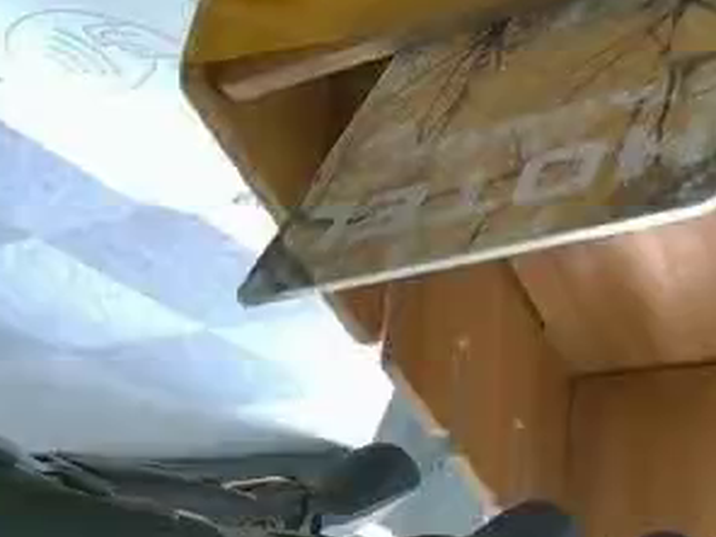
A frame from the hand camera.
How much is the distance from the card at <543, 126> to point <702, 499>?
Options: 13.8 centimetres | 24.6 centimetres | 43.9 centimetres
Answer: 13.8 centimetres
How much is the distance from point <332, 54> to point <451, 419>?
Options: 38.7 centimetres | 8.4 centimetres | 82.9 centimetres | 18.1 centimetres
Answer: 8.4 centimetres
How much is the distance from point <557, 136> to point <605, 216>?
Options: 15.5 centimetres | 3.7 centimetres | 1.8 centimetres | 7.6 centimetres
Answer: 1.8 centimetres
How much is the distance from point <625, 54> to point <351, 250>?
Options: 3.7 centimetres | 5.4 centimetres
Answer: 3.7 centimetres
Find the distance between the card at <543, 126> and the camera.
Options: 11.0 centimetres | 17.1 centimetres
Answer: 11.0 centimetres
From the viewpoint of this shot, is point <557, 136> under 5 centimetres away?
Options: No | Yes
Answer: No
